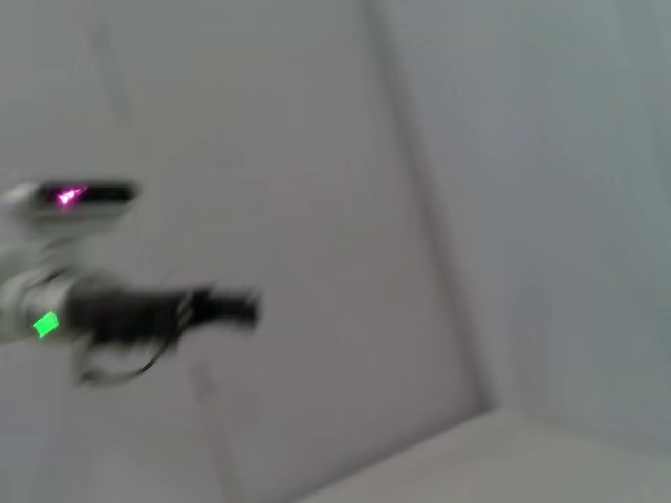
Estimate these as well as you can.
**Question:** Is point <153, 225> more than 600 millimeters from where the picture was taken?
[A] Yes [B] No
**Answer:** A

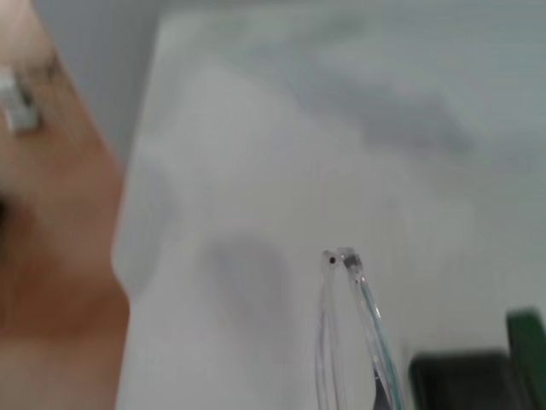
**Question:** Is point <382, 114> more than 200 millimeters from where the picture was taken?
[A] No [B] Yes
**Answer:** B

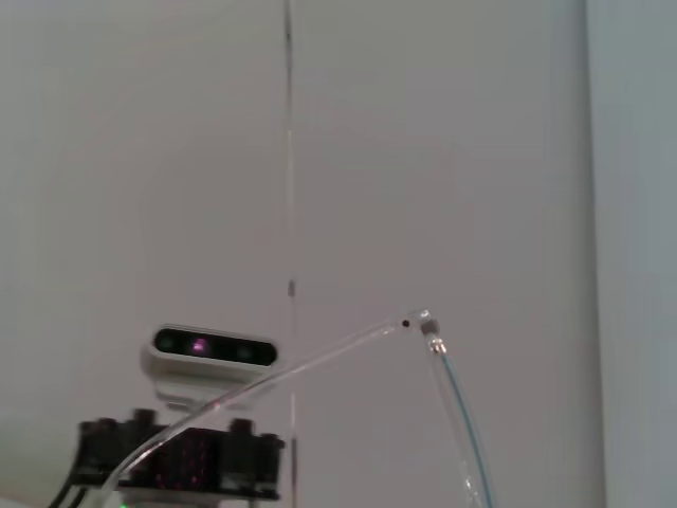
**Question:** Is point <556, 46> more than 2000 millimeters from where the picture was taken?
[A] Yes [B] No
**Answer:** B

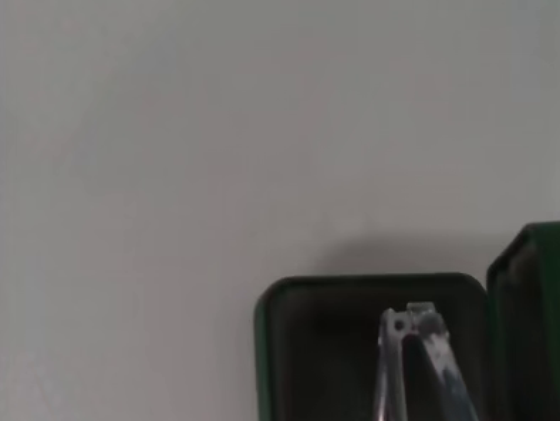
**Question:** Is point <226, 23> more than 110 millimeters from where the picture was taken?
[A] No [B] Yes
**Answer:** B

